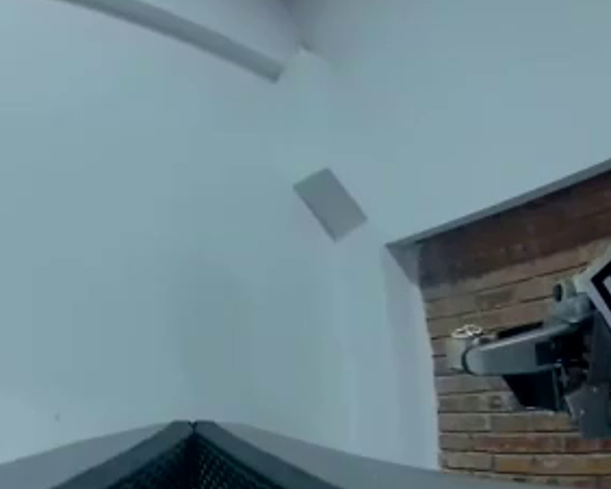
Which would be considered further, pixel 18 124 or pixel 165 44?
pixel 165 44

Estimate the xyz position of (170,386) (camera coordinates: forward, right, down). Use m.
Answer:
(0.590, -0.262, 0.295)

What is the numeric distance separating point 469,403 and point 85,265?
111.9 cm

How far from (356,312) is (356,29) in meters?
1.071

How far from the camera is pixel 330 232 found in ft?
3.716

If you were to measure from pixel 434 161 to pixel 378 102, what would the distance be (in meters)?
0.304

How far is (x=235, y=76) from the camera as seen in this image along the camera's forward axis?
1.078 m

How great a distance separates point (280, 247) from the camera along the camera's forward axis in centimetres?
95.4

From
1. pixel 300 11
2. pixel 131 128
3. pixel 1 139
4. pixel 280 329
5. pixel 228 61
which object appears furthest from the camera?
pixel 300 11

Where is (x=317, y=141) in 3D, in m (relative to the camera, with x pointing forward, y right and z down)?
(1.065, 0.047, -0.329)

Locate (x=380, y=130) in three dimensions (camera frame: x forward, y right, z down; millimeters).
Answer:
(1110, 257, -373)

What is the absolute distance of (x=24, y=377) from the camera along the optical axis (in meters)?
0.392

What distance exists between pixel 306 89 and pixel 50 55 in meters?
0.831

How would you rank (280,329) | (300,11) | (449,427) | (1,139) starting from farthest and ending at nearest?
(300,11) > (449,427) > (280,329) > (1,139)

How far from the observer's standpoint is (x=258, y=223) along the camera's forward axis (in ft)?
3.021

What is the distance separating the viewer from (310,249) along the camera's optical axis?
1.048 metres

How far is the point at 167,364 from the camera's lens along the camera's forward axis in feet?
1.976

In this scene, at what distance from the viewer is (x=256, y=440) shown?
0.093m

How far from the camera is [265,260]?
89.3 cm

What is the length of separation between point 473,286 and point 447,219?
0.243 metres

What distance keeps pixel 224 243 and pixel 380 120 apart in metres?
0.690

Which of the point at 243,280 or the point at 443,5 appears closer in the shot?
the point at 243,280

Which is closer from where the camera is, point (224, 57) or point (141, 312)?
point (141, 312)
